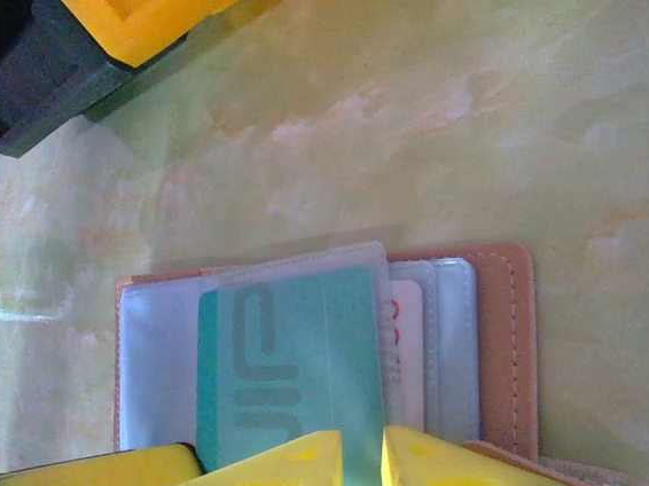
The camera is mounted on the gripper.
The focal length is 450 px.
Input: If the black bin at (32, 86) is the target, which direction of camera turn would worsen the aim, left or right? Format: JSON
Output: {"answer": "right"}
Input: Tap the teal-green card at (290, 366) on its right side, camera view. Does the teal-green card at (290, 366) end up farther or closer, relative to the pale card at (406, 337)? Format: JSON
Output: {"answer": "farther"}
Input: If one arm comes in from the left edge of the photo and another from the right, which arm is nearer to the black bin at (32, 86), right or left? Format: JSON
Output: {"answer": "left"}
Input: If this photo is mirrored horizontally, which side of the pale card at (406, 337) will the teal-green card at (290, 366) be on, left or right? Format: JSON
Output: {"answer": "right"}
